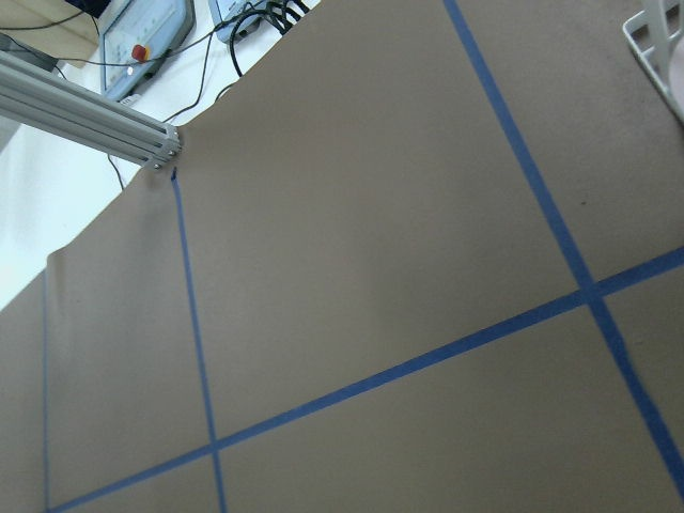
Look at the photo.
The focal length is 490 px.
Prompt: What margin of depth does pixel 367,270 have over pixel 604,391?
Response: About 12.9 cm

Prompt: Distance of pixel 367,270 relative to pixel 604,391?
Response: About 20.1 cm

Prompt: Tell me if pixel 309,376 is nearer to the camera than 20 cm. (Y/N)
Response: N

